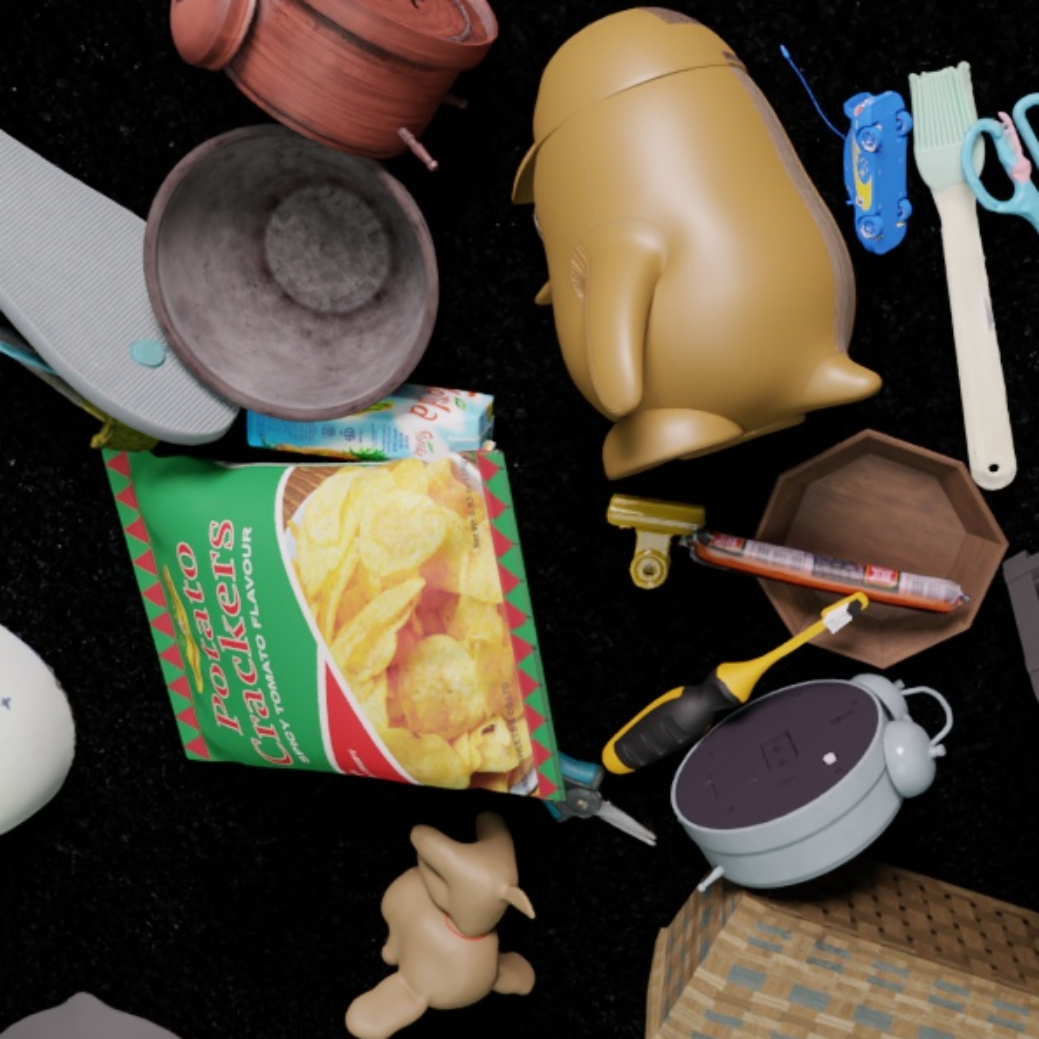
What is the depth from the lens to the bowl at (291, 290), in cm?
79.8
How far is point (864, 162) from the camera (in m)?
0.756
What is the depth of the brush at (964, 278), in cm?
79.7
